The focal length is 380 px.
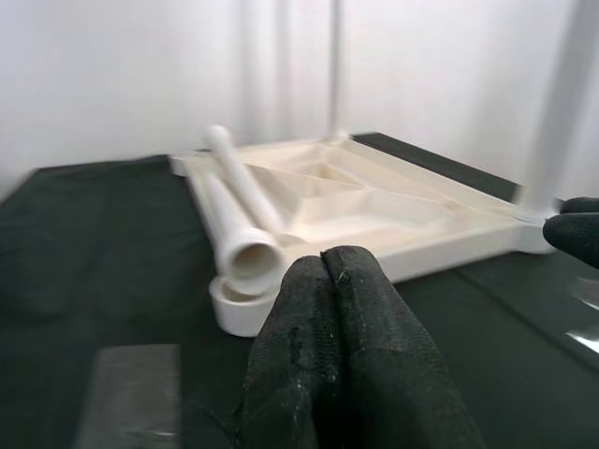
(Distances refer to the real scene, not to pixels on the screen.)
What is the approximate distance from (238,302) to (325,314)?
0.224 metres

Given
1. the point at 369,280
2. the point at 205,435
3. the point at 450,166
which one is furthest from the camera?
the point at 450,166

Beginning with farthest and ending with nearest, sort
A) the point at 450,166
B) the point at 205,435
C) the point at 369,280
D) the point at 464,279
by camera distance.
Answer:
the point at 450,166, the point at 464,279, the point at 205,435, the point at 369,280

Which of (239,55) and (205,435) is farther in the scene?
(239,55)

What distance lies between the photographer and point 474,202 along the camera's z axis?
1.524 feet

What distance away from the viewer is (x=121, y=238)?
1.544 feet

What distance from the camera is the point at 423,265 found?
0.363 meters

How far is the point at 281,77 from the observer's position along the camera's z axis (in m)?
0.841

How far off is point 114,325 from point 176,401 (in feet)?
0.348

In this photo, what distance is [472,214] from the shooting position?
1.427 feet

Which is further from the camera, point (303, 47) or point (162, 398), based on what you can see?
point (303, 47)

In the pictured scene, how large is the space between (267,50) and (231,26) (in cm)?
8.5

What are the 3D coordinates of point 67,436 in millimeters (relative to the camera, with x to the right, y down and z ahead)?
(-141, 126, 229)

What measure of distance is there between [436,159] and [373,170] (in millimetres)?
189

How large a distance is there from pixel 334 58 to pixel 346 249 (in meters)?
0.751

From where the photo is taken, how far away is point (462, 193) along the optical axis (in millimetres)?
493

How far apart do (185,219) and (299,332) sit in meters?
0.471

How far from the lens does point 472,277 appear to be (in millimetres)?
361

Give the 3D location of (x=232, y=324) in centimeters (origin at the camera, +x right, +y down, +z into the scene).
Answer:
(-5.2, 7.3, 28.4)

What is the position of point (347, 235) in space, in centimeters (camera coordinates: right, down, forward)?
(5.1, 1.1, 43.8)

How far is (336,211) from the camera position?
1.596 feet

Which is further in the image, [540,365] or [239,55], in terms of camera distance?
[239,55]

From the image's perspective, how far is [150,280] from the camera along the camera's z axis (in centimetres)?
37.8
